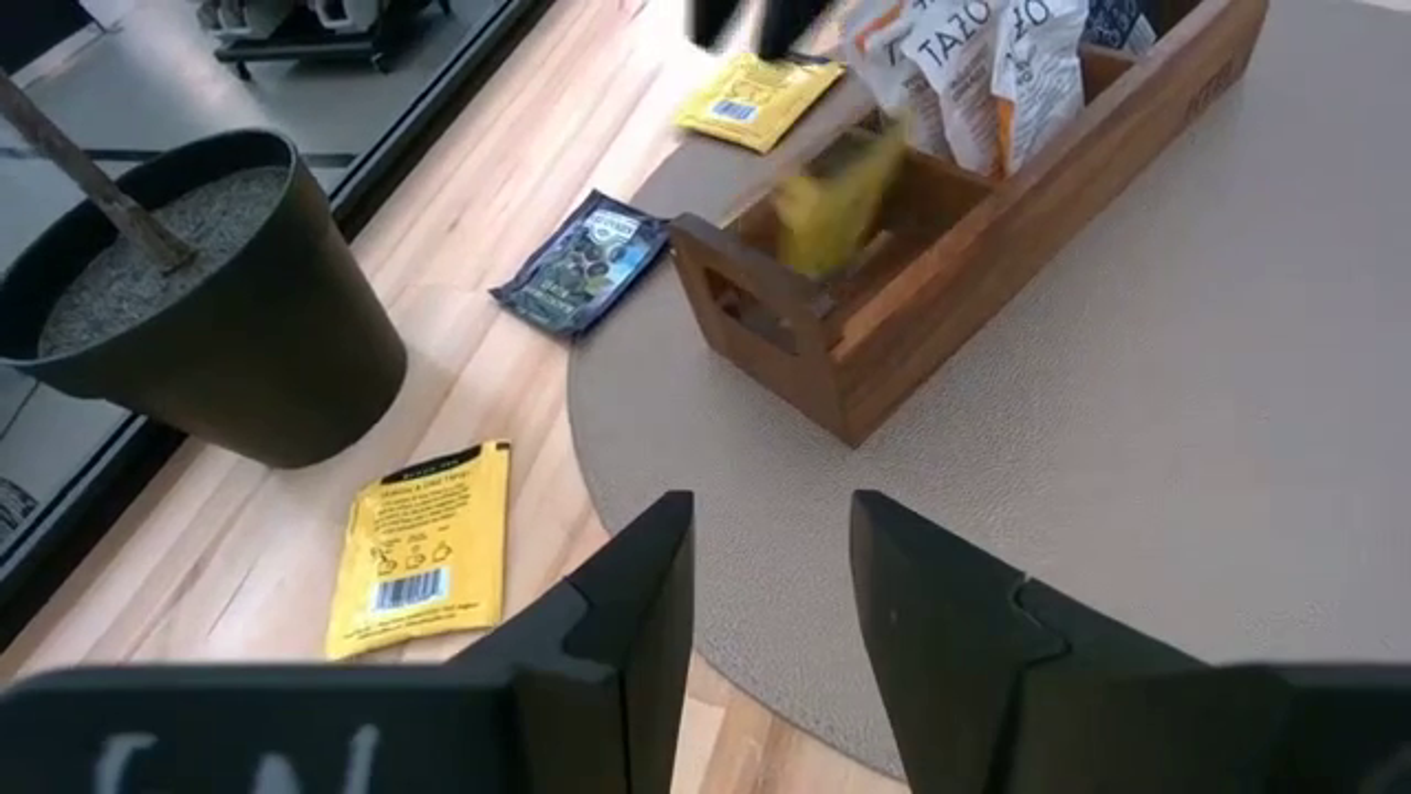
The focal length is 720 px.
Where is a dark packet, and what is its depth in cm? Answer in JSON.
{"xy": [585, 265], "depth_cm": 32.6}
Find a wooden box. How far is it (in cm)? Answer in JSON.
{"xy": [841, 340], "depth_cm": 20.5}
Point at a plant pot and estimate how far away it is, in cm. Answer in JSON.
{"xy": [261, 365], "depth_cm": 25.3}
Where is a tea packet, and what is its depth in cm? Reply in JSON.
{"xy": [1037, 87], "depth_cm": 23.1}
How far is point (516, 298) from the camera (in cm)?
32.8
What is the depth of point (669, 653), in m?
0.080
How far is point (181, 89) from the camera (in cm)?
309.6
